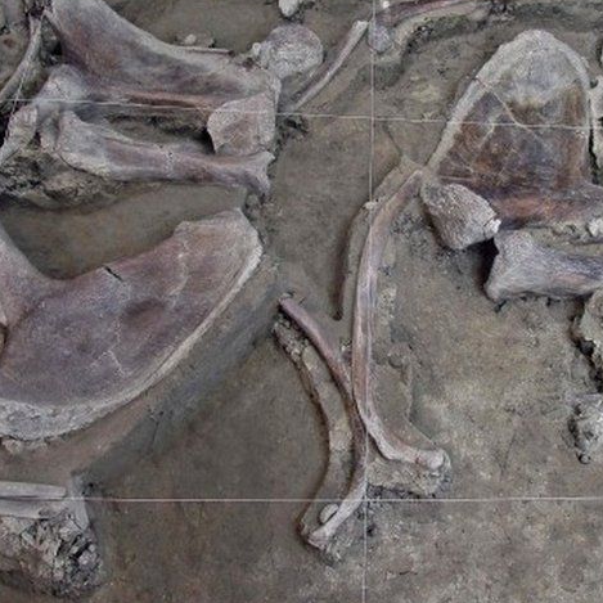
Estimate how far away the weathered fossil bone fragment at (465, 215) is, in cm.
380.7
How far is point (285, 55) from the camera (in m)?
4.473
